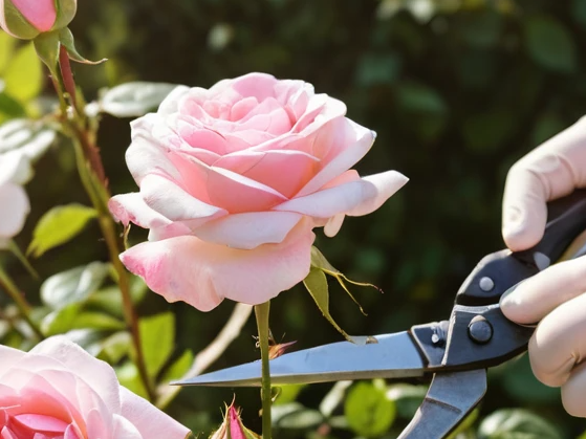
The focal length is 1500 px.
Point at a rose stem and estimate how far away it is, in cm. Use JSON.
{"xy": [101, 205], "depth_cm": 61.4}
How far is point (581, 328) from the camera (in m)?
0.594
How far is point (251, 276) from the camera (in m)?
0.467
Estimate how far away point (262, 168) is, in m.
0.469
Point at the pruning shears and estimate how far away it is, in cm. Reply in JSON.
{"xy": [440, 343], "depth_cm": 60.7}
